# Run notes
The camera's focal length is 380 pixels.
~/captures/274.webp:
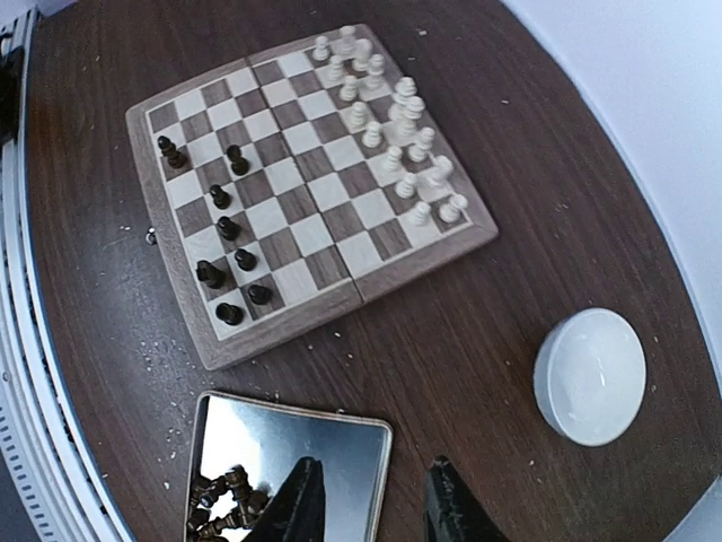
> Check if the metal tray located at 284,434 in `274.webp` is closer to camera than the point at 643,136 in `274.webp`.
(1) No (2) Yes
2
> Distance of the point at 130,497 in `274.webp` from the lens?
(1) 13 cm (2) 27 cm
2
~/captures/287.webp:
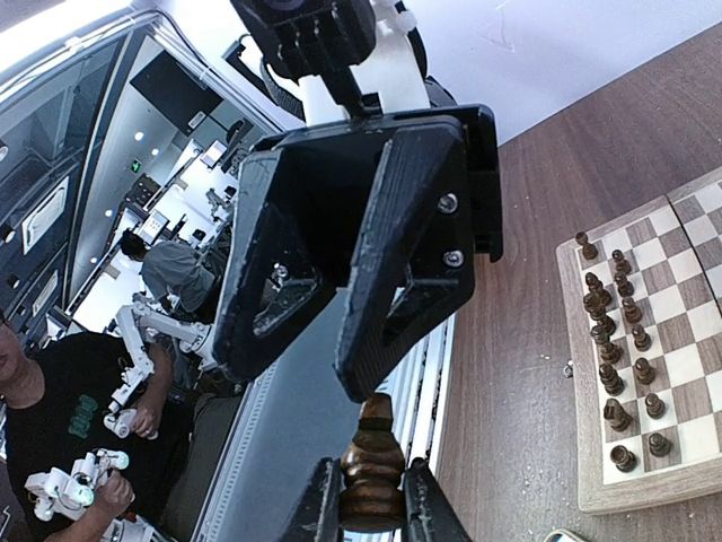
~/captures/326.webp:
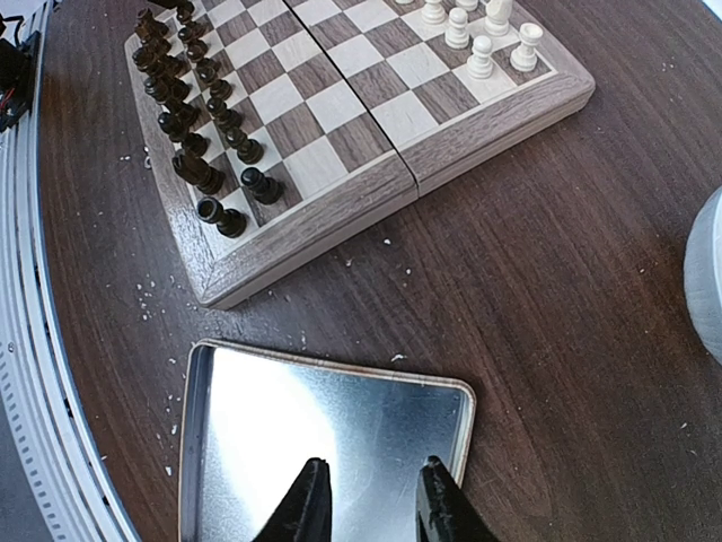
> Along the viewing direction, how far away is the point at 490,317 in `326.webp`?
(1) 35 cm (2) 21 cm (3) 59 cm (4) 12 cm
2
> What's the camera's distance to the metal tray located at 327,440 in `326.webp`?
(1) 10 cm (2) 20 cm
2
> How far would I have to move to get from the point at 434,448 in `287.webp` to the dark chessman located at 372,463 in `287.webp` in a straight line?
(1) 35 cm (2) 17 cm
1
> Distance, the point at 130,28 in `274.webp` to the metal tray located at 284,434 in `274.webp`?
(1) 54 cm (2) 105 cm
1
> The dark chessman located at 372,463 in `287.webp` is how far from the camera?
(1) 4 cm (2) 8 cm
2
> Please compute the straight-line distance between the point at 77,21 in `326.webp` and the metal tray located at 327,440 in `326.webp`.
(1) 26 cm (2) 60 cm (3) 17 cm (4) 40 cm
2
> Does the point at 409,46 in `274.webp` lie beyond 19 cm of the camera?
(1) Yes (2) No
1
